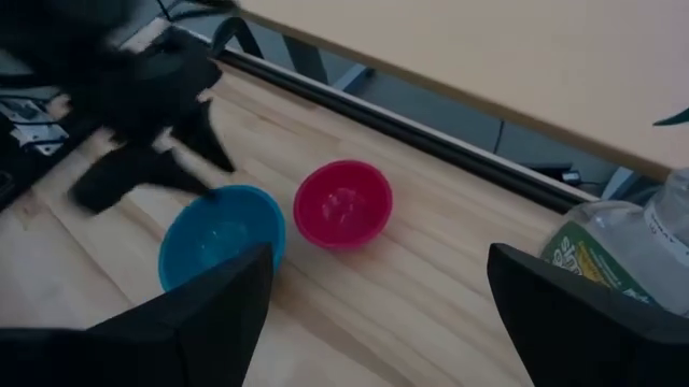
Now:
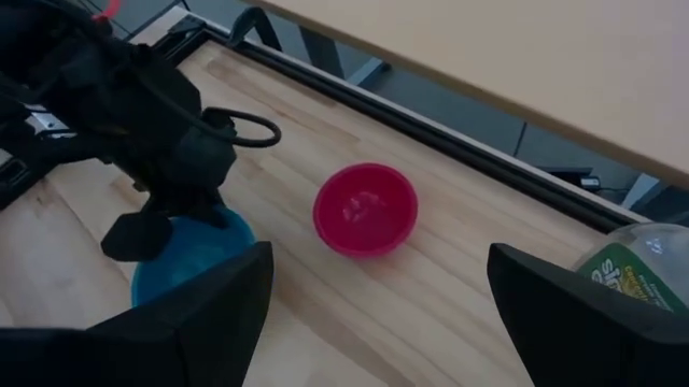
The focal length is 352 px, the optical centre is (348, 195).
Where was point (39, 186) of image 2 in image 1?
[25, 199]
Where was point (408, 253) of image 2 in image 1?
[385, 244]
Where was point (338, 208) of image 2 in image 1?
[317, 204]
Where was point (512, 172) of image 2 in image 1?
[483, 164]
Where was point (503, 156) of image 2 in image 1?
[474, 149]
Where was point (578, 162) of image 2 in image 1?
[557, 157]
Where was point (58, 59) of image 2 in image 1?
moved
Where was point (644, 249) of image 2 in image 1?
[594, 226]
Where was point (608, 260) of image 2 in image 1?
[566, 238]
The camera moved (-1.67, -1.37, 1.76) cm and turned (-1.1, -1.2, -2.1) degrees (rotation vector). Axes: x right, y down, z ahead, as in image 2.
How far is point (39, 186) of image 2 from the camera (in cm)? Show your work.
In image 1: (25, 199)
Lens distortion: small
Without the rotation = (25, 199) rotated by (1.1, 1.2, 2.1) degrees = (38, 181)
Disparity in y = 181 - 186 = -5 px, too small to triangulate
Estimated depth: about 58.3 cm
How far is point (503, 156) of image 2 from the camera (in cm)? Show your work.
In image 1: (474, 149)
Lens distortion: small
Without the rotation = (474, 149) rotated by (1.1, 1.2, 2.1) degrees = (484, 147)
Disparity in x = 484 - 503 = -19 px
Pixels from centre = 484 - 348 = 136 px
Depth = (focal length * move right - pixels from centre * move ahead) / disparity = (352 * (-1.67) - 136 * 1.76) / (-19) = (-587.84 - 239.36) / (-19) = -827.2 / (-19) = 43.5 cm
